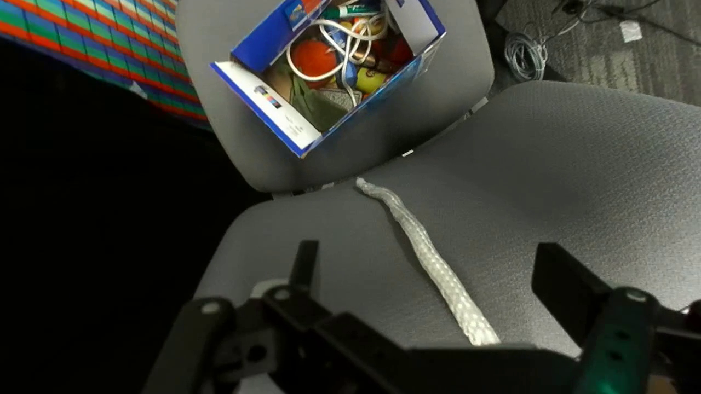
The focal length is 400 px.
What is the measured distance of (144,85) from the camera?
69.4 cm

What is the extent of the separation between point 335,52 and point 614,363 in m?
0.642

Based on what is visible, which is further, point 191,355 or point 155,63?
point 155,63

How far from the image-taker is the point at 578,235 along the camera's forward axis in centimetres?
24.4

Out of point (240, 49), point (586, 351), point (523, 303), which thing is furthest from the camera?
point (240, 49)

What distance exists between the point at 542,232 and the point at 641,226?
51 mm

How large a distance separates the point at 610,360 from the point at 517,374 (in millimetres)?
18

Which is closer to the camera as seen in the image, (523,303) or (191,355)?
(191,355)

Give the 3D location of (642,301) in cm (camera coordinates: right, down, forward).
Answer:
(8.0, 2.8, 11.1)

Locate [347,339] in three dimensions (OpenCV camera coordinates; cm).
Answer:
(-0.1, 3.1, 8.8)

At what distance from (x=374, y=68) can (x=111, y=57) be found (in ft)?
1.351

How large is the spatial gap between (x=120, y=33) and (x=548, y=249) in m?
0.748

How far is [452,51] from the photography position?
669mm

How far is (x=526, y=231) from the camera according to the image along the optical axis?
0.856ft

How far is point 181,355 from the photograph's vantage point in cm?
8.9

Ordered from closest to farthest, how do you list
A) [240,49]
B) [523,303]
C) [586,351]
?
[586,351] < [523,303] < [240,49]

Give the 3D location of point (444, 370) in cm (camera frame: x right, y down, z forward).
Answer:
(1.9, 3.6, 8.4)

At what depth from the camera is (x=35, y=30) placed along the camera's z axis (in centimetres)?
48.9

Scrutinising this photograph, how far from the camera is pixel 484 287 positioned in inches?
9.69

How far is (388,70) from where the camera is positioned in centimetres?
66.4

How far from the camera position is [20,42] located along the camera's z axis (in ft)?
1.523

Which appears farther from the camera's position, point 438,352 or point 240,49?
point 240,49

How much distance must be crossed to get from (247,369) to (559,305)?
105 mm
